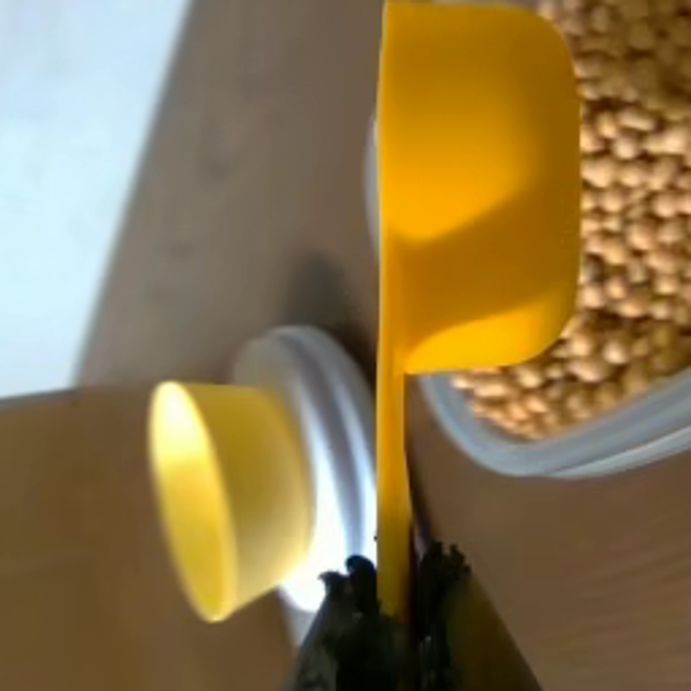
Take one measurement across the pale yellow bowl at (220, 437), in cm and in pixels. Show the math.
Real size ≈ 10.0 cm
Opposite edges: (211, 384), (254, 597)
Size in pixels = √((254 - 211)² + (597 - 384)²) = 217 px
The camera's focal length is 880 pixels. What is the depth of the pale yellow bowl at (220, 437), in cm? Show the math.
Distance = focal length · real size / size in pixels = 880 · 10.0 / 217 = 40.6 cm
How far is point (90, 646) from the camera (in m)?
1.102
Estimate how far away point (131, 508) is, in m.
0.947
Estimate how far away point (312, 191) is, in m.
0.464
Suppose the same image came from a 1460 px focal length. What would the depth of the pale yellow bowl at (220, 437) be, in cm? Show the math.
Distance = focal length · real size / size in pixels = 1460 · 10.0 / 217 = 67.3 cm
